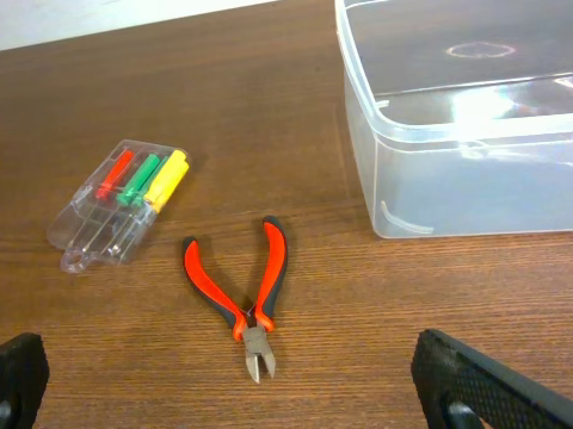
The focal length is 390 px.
The pliers @ (269, 287) is positioned to the gripper's right.
The camera sees the pliers @ (269, 287) at a depth of 23.4 centimeters.
